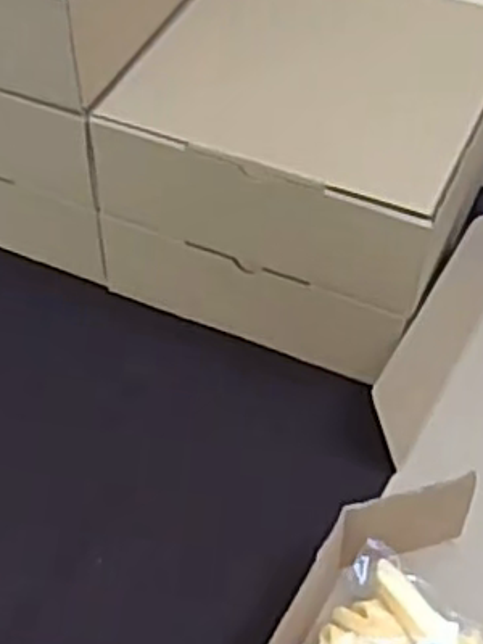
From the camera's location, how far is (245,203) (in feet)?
1.86

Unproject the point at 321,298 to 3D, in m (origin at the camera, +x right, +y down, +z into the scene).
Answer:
(0.048, -0.014, 0.594)

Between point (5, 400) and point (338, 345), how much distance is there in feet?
0.71

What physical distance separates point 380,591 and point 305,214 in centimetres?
21.0

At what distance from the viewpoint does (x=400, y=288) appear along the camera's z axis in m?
0.56

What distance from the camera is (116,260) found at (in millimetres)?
651

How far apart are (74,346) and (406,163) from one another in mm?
251

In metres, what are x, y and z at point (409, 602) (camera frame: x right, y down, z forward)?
(0.086, 0.143, 0.489)

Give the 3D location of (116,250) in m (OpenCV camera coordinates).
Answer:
(-0.082, -0.047, 0.644)

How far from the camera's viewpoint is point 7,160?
0.62 metres

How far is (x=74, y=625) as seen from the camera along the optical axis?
59.6 centimetres

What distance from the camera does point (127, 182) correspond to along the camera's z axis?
1.953 ft

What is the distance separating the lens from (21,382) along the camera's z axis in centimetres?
63.6

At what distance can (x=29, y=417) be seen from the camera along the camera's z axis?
630 mm

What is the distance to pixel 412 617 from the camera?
483mm

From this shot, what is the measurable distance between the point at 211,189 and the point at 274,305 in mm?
85

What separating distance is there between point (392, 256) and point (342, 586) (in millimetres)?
182

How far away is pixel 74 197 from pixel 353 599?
0.30 metres
